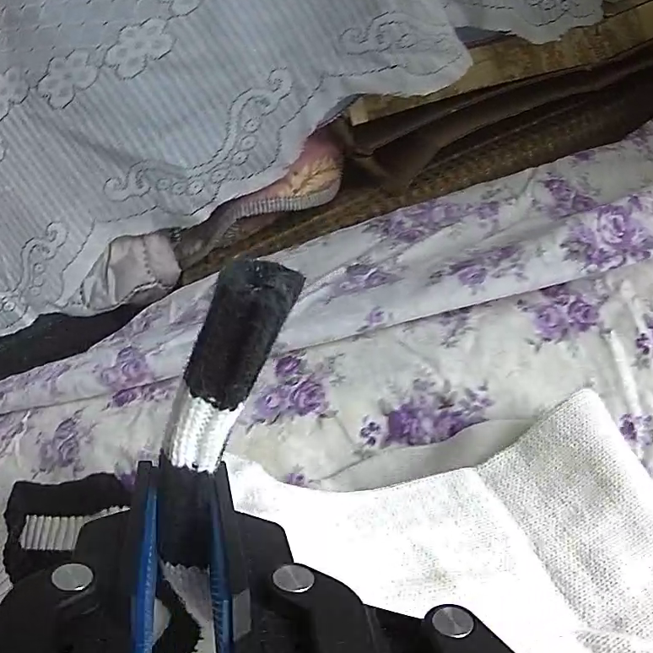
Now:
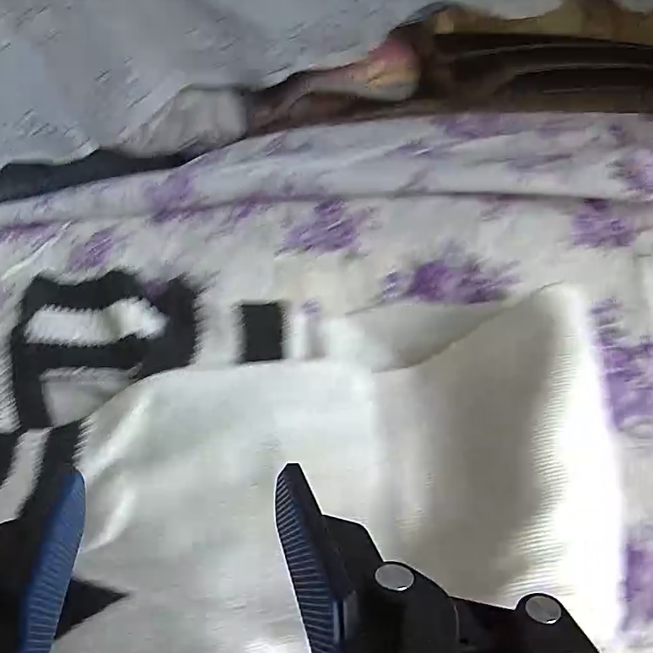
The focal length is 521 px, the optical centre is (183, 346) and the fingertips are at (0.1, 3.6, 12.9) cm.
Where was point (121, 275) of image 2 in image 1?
[99, 476]
